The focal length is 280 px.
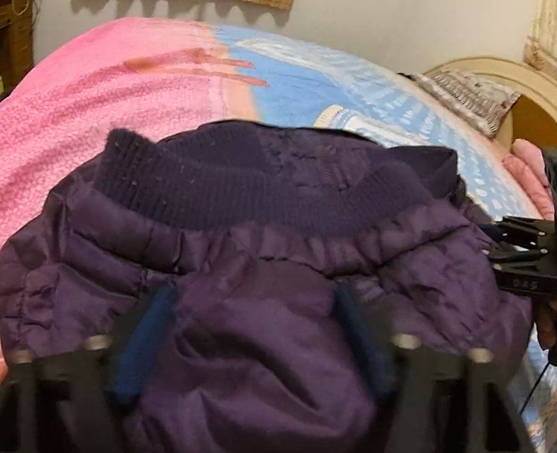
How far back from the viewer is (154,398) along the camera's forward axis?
7.0 centimetres

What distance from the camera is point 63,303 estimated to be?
0.101 metres

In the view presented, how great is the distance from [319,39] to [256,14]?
0.468 meters

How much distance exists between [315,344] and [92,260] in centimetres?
10.8

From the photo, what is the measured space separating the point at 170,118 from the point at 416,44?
1.956 meters

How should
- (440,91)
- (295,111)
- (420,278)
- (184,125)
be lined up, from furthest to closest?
(440,91) → (295,111) → (184,125) → (420,278)

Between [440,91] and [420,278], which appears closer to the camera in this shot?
[420,278]

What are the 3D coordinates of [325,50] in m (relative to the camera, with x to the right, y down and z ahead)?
(0.198, -0.670, 0.918)

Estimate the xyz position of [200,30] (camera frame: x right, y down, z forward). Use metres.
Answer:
(-0.211, -0.563, 0.642)

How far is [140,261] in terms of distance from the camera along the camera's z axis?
124 millimetres

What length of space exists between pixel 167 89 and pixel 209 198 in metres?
0.250

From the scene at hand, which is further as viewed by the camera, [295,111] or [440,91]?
[440,91]

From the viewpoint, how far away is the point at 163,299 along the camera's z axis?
98 mm

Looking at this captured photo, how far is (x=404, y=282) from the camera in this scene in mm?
152

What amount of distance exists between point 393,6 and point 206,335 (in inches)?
89.89

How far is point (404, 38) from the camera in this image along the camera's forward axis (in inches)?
60.69

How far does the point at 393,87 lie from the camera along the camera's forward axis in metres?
0.793

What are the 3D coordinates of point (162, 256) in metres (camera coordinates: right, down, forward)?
(-0.055, 0.015, 0.126)

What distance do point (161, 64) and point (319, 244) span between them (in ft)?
1.313

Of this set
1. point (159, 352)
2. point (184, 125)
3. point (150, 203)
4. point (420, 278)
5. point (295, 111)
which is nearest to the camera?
point (159, 352)

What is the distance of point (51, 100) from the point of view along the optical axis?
0.716 feet

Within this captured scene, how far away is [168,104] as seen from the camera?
0.932 ft

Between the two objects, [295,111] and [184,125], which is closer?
[184,125]
